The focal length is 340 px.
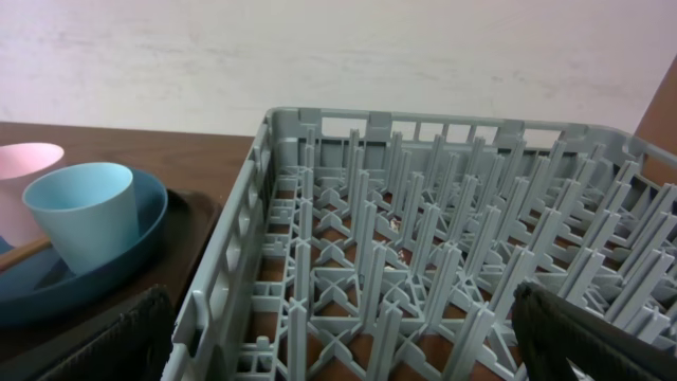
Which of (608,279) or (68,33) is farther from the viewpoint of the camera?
(68,33)

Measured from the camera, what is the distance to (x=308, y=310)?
0.28 metres

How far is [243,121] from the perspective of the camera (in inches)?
23.64

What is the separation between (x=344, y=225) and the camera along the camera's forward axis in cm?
38.9

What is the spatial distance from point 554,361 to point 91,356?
0.329 feet

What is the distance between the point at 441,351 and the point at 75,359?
0.26m

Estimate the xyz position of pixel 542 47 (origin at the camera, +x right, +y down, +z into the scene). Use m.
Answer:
(0.328, -0.225, 0.539)

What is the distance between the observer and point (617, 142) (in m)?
0.43

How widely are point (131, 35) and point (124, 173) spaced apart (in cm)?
34.5

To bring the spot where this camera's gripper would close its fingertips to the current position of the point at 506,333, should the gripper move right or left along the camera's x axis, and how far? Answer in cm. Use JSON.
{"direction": "right", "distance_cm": 13.8}

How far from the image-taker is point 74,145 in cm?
53.9

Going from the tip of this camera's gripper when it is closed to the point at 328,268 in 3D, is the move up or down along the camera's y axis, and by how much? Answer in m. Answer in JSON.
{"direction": "down", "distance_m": 0.037}

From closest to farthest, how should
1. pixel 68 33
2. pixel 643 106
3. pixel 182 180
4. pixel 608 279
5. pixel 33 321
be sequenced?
pixel 33 321, pixel 608 279, pixel 182 180, pixel 68 33, pixel 643 106

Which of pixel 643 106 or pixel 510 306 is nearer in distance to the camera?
pixel 510 306

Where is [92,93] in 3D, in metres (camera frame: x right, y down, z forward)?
(-0.412, -0.162, 0.577)

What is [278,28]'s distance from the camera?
52.7 cm

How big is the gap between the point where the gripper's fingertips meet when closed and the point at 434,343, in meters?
0.21

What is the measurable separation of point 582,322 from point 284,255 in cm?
29.0

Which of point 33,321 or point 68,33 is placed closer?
point 33,321

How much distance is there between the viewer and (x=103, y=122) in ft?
1.98

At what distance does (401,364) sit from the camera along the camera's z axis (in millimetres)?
259

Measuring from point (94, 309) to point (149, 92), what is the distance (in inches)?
16.18

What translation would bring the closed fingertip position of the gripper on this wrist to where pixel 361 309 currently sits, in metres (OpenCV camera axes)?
(0.021, 0.061, 0.178)

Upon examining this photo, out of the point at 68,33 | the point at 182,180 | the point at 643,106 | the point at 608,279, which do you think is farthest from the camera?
the point at 643,106

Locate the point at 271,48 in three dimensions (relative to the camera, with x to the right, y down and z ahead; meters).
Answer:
(-0.101, -0.223, 0.542)

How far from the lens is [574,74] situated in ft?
1.83

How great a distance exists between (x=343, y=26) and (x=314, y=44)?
5.2 centimetres
